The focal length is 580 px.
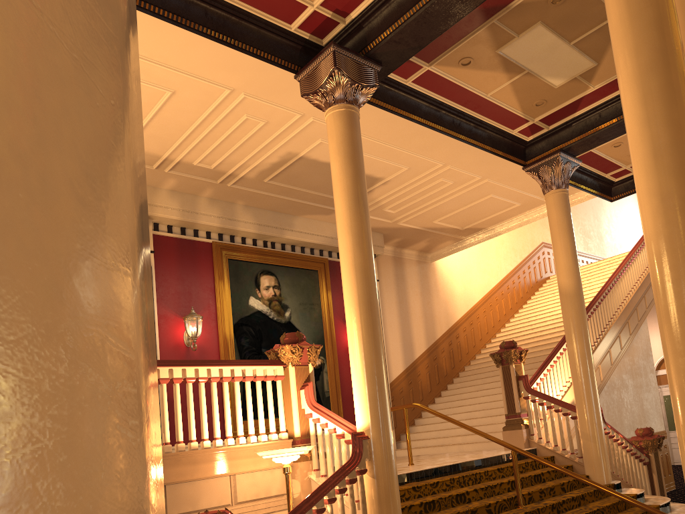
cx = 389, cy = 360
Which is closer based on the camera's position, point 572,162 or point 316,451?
point 316,451

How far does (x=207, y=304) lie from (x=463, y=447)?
529cm

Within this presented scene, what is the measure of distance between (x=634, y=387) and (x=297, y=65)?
9848mm

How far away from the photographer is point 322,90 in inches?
233

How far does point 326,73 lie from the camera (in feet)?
19.1

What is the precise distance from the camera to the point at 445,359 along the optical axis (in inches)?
563

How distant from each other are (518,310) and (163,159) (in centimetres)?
1114

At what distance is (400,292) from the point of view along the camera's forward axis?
13.6m

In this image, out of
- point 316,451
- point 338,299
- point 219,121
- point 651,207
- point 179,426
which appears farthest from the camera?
point 338,299

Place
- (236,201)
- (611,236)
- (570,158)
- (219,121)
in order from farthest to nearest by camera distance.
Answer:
1. (611,236)
2. (236,201)
3. (570,158)
4. (219,121)

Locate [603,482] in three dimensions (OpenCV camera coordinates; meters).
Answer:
(3.10, 1.75, 8.33)

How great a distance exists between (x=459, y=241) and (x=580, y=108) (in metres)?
5.77

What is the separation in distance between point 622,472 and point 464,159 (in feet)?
18.5

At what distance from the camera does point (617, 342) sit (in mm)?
12378

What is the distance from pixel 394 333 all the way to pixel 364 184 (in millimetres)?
7442

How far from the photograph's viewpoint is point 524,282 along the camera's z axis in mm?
17369

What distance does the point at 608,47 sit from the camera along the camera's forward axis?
6.84m

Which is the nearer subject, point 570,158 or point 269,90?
point 269,90

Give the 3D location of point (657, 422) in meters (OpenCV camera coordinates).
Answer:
(6.14, 1.41, 13.20)

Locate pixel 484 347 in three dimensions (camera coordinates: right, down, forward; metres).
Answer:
(2.56, -0.36, 15.47)

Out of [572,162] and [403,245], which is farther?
[403,245]

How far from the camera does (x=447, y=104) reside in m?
7.62

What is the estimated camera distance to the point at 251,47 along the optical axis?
5.74 metres
